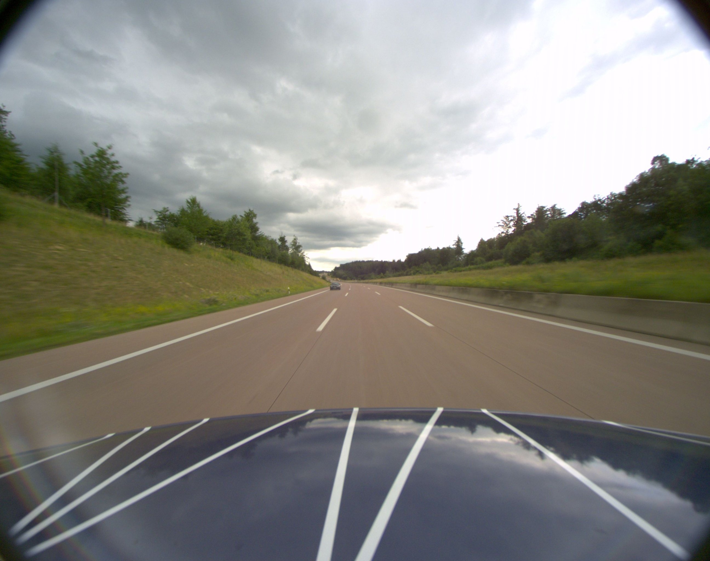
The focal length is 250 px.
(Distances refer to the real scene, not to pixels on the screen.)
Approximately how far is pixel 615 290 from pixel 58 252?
27.3 meters

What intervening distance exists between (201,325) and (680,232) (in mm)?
56870

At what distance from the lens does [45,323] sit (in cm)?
960

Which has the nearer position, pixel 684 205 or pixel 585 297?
pixel 585 297

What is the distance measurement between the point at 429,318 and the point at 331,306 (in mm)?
7402

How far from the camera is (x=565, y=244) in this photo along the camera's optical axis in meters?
54.7

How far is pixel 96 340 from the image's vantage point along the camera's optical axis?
7.83m

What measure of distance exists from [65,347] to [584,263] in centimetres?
5695

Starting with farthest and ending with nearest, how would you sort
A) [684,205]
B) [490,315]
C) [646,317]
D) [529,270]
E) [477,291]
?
[529,270] > [684,205] > [477,291] > [490,315] > [646,317]

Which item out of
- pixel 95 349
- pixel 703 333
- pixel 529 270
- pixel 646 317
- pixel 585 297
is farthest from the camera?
pixel 529 270

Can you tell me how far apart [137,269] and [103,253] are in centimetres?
244

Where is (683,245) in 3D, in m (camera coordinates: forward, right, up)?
(30.42, 39.91, 4.57)

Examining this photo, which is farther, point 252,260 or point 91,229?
point 252,260

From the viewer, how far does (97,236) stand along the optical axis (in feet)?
68.0

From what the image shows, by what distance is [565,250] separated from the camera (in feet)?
178

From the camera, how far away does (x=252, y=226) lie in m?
76.7

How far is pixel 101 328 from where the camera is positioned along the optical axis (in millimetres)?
10032

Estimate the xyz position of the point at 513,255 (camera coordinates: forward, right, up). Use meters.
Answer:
(72.17, 45.53, 7.94)

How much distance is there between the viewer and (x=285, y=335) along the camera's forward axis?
7.73 m

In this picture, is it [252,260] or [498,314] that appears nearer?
[498,314]

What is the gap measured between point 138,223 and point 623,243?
245 ft

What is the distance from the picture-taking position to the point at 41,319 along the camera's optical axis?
985 cm

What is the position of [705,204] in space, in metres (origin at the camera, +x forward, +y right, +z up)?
(31.13, 43.62, 9.84)
